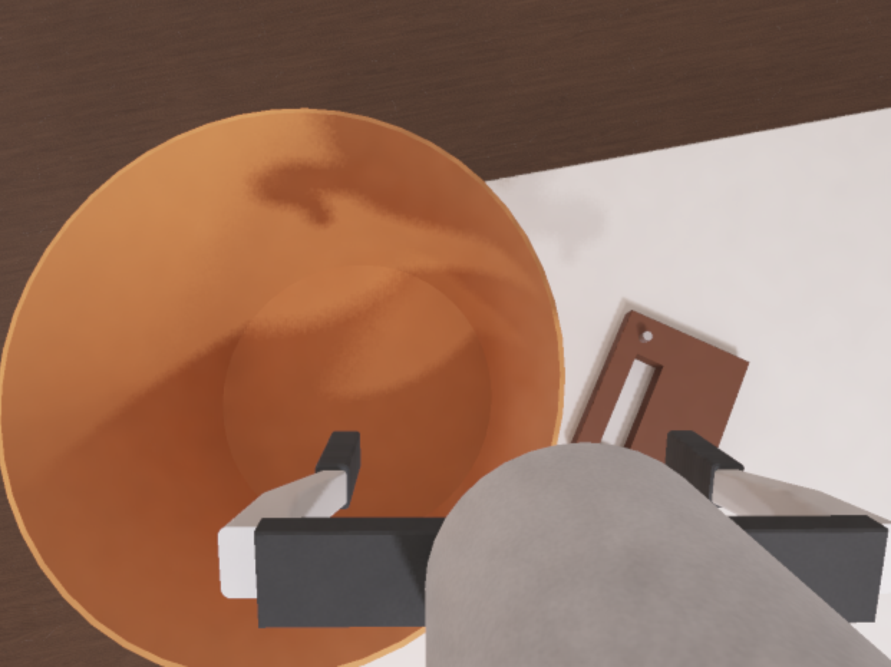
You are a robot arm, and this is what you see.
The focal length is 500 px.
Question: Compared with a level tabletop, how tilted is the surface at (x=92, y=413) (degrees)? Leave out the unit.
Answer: 88

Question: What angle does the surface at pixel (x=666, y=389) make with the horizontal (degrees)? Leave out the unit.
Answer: 0

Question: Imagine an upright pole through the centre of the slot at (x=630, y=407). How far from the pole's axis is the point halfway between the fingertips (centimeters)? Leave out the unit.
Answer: 10.0

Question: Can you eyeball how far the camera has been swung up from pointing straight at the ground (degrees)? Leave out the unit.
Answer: 11

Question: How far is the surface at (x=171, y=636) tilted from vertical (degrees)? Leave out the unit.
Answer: 0

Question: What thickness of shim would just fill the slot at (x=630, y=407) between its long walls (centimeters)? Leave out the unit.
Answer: 1.9

